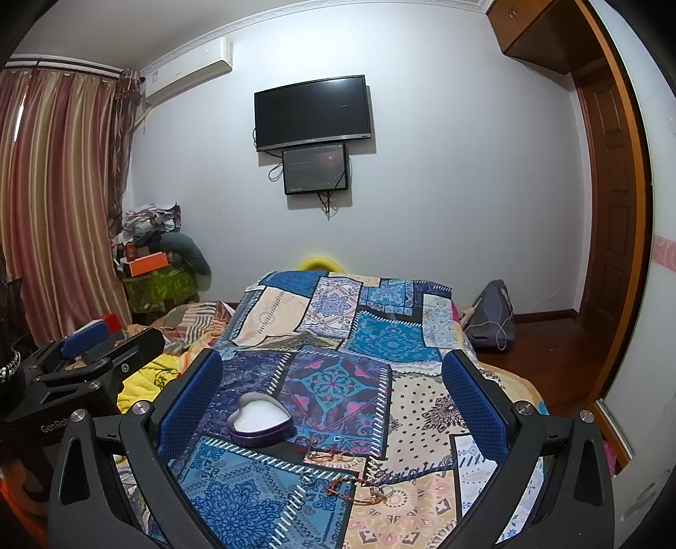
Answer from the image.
<question>Compare the depth of the point at (296, 236) and the point at (378, 414). Which is farther?</question>
<answer>It's the point at (296, 236).</answer>
<question>Compare the depth of the point at (453, 332) and the point at (357, 213). Which is farther?</question>
<answer>It's the point at (357, 213).</answer>
<question>What's the distance to the point at (342, 136) from the camera position? A rough figure will do.</question>
<answer>Somewhere near 5 feet.</answer>
<question>Work out how far the point at (483, 248) is from the point at (296, 236). A rough figure will do.</question>
<answer>About 4 feet, straight-line.</answer>
<question>camera to the point at (501, 97) distance pls
A rough figure will do.</question>
<answer>About 4 feet from the camera.</answer>
<question>What's the range from the camera to the point at (483, 248)? A rough figure will do.</question>
<answer>5 feet or so.</answer>
